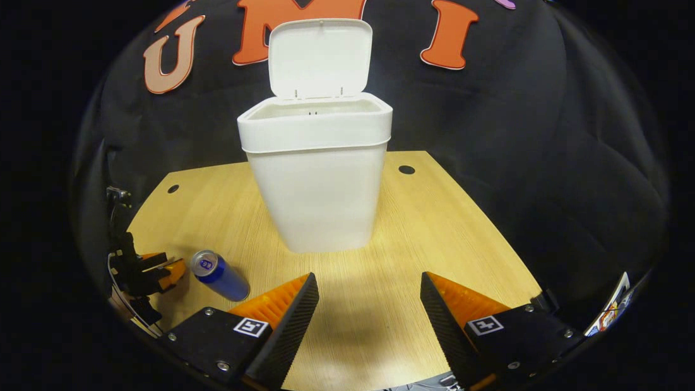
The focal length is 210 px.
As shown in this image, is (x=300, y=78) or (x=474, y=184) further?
(x=474, y=184)

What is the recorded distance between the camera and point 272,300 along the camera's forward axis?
0.106m

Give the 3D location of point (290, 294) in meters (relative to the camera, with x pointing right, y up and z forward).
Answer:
(-0.040, -0.075, 0.118)

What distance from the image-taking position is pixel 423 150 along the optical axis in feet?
2.125

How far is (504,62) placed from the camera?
1.153ft

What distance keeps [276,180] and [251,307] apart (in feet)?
0.587

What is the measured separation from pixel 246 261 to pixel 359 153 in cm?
30.6

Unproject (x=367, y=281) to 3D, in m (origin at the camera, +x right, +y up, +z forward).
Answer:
(0.030, -0.161, 0.307)

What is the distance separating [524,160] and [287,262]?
77.8cm

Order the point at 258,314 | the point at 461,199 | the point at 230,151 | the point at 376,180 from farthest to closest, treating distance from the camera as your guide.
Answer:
the point at 230,151, the point at 461,199, the point at 376,180, the point at 258,314

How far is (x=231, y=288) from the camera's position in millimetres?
234

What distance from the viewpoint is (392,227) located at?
408mm

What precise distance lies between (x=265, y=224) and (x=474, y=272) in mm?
440

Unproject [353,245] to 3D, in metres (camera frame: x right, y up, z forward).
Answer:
(0.009, -0.103, 0.360)

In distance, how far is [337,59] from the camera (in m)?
0.288

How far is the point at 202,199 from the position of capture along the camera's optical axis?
1.571 feet

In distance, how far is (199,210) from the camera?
44.3 centimetres

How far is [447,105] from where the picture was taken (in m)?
0.505

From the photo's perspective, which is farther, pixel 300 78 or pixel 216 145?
pixel 216 145

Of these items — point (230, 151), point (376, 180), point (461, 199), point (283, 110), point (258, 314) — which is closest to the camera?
point (258, 314)

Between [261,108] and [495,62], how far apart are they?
668 millimetres

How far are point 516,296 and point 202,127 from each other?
0.923m

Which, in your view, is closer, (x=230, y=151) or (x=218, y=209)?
(x=218, y=209)
